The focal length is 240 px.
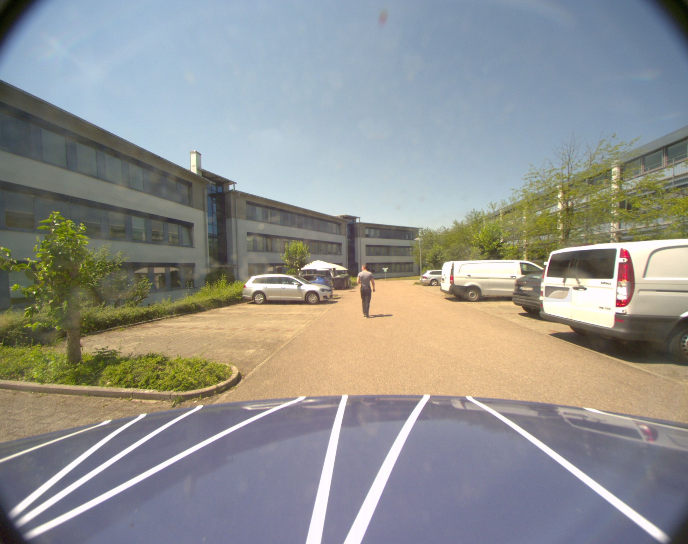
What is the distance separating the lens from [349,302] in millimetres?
12734

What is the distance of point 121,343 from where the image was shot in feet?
19.1

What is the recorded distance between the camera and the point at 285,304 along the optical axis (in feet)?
41.7

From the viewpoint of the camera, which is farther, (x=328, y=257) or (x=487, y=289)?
(x=328, y=257)

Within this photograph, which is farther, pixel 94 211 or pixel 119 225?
pixel 119 225

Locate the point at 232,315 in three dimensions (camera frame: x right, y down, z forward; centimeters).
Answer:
(-446, 162, 958)

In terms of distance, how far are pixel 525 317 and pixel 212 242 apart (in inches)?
930

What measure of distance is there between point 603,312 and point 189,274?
73.2ft

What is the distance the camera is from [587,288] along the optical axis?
13.6 ft

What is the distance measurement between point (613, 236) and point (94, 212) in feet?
121

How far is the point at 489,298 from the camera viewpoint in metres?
10.8

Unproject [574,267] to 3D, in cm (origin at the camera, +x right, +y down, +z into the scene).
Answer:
(423, -13, 446)

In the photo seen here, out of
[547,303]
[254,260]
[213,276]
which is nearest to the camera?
[547,303]

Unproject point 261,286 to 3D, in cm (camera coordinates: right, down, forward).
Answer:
(-411, 57, 1188)

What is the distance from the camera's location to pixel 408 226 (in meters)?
48.1

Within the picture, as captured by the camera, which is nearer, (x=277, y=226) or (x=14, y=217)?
(x=14, y=217)

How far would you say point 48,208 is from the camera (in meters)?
11.2

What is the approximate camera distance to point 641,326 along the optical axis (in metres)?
3.52

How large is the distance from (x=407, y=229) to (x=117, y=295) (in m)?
45.9

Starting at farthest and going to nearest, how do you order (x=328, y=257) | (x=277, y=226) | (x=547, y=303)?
(x=328, y=257)
(x=277, y=226)
(x=547, y=303)

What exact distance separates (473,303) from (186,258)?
778 inches

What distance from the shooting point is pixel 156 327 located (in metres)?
7.62

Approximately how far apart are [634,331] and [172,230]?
23050 mm
